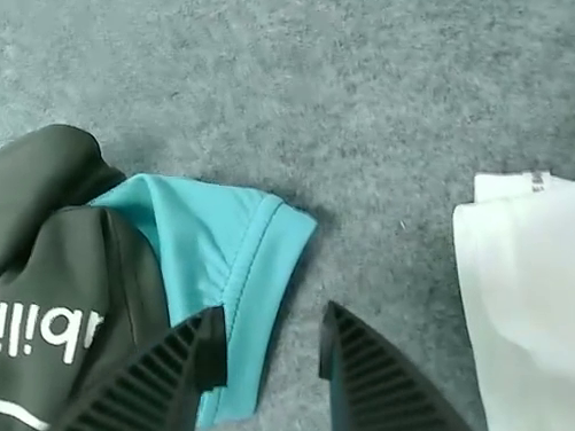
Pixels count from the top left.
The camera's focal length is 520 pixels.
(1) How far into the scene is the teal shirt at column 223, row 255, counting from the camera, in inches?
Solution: Maybe 8.6 in.
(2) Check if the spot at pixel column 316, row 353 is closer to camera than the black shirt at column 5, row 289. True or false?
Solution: false
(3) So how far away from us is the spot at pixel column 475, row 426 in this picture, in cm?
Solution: About 20.8 cm from the camera.
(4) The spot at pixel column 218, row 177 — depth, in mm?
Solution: It's 273 mm away.
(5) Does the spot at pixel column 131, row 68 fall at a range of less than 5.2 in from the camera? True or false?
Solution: false
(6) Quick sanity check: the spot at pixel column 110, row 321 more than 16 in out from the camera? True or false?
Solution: false
